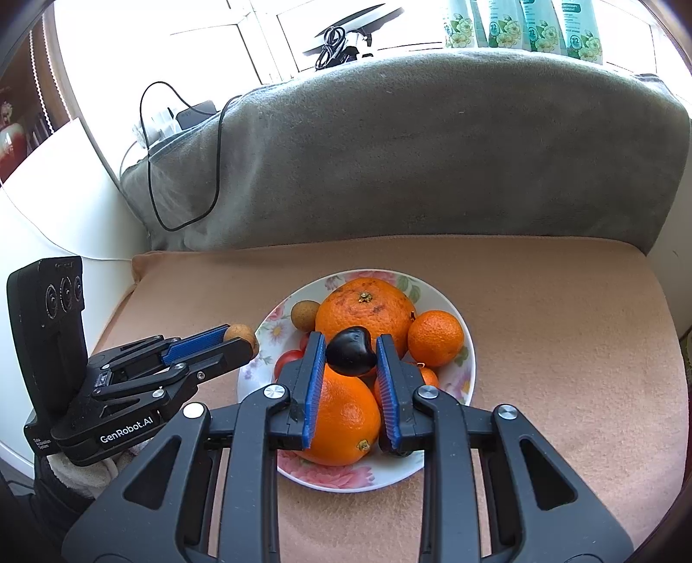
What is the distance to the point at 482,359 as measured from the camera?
0.586 feet

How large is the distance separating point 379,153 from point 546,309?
195 millimetres

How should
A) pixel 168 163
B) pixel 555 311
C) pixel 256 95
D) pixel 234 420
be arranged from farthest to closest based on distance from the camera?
pixel 168 163, pixel 256 95, pixel 555 311, pixel 234 420

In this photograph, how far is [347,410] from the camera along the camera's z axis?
0.131m

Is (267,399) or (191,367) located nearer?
(267,399)

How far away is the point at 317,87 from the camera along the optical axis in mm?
180

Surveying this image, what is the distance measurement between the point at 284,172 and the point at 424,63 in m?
0.159

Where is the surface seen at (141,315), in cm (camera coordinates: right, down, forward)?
(-36.3, 7.4, 36.2)

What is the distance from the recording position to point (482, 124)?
0.534ft

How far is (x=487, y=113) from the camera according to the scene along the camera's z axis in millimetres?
155

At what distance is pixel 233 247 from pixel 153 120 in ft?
0.827

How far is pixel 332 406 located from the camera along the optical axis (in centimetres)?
13.2

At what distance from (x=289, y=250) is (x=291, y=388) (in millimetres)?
264

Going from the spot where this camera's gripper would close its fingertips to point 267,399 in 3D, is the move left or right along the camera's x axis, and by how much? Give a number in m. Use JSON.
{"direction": "left", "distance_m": 0.026}

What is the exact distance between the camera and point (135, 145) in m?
0.358

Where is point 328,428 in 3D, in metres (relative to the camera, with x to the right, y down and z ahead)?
(-0.010, 0.083, 0.126)

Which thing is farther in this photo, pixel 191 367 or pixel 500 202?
pixel 500 202

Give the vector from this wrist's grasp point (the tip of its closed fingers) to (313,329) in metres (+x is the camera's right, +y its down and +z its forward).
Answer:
(-0.029, 0.008, 0.082)

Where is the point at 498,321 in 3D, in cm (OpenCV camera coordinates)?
(12.5, 3.9, 19.3)

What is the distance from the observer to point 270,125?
20.7 cm

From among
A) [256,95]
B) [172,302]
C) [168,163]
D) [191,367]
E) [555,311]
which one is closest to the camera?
[191,367]

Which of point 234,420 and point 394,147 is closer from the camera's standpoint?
point 234,420

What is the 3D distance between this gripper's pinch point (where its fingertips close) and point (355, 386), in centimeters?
3.3

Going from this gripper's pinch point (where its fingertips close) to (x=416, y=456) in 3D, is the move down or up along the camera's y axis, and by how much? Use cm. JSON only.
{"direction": "down", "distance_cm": 7.1}

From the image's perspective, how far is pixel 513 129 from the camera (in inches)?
6.14

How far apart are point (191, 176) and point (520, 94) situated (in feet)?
1.167

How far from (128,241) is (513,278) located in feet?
2.142
